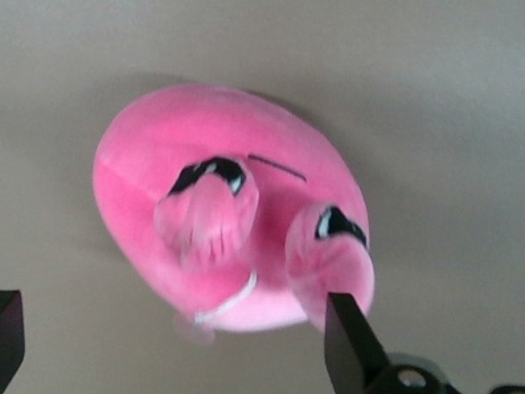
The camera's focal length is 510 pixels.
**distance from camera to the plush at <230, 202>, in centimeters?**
22.6 cm

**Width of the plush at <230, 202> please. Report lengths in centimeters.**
16.0 cm

